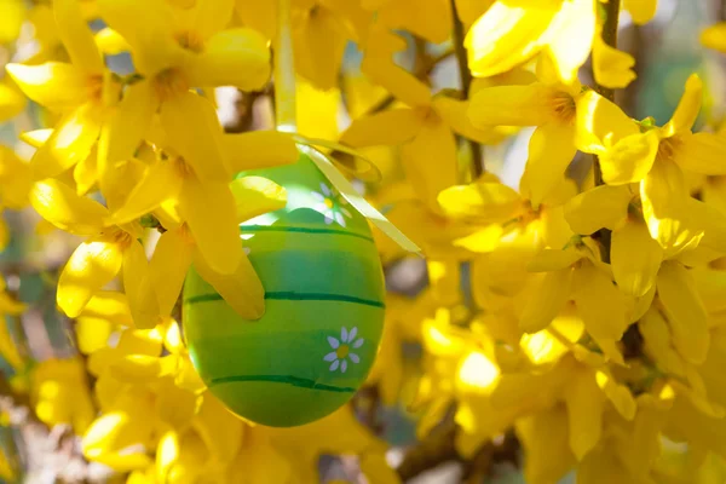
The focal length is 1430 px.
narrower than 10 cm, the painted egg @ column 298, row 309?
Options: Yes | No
Yes

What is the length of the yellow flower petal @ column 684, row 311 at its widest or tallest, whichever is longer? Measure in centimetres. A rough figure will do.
2 cm.

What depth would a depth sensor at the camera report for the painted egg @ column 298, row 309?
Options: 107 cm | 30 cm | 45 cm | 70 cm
30 cm

